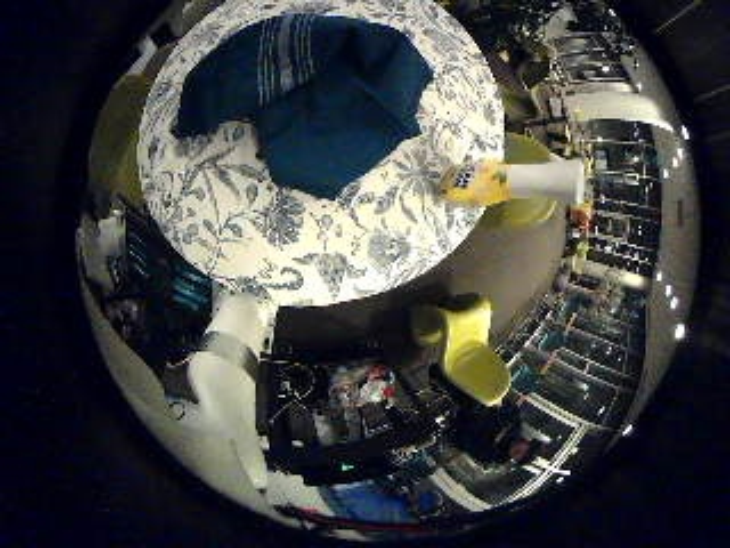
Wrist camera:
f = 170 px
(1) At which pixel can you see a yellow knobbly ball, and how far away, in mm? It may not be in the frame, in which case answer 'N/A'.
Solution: N/A
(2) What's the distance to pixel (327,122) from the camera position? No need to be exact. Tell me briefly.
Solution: 178mm, roughly.
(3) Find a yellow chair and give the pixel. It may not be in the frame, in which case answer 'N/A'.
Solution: (468,343)
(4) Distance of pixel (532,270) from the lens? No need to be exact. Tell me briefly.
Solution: It's 2362mm away.
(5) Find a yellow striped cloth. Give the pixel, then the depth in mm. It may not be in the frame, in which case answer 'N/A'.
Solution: N/A
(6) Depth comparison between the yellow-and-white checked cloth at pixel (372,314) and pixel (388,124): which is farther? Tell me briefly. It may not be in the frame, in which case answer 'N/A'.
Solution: N/A
